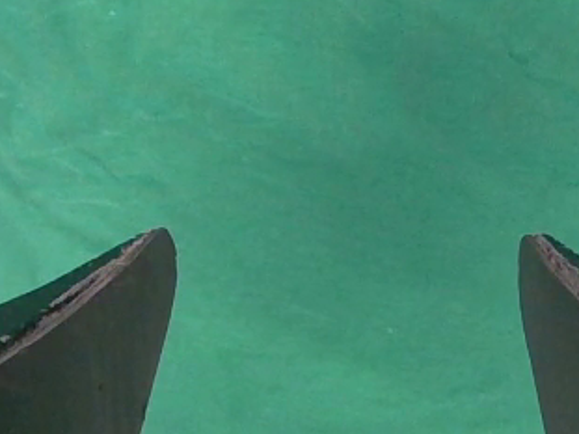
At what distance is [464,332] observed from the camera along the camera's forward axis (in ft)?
0.919

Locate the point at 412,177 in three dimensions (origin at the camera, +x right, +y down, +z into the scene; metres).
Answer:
(0.045, -0.014, 0.264)

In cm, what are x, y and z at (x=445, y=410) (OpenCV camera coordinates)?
(6.2, 7.7, 29.2)

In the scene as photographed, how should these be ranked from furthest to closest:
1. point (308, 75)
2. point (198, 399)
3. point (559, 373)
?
point (198, 399)
point (308, 75)
point (559, 373)

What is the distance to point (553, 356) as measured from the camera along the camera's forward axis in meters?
0.121

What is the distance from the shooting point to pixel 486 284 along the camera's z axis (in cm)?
27.3

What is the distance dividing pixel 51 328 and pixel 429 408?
0.722ft

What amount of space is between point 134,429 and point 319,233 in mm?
152

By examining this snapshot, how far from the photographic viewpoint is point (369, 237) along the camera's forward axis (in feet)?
0.897

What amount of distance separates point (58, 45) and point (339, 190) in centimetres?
11.3

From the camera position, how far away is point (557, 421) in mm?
121

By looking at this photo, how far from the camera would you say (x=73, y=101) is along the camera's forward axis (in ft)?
0.897

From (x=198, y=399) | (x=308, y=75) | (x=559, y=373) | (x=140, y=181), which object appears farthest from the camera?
(x=198, y=399)

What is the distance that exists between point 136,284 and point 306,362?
0.559 feet

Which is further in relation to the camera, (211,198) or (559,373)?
(211,198)

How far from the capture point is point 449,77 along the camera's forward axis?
25.1 cm

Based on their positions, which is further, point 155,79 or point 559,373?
point 155,79

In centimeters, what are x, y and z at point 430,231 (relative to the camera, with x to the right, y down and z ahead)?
(5.3, 0.5, 26.9)

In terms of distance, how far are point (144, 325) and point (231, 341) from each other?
6.31 inches

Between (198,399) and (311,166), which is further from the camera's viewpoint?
(198,399)

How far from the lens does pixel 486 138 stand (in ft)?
0.839

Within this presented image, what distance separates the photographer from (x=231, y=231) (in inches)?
11.04

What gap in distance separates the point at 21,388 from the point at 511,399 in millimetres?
234
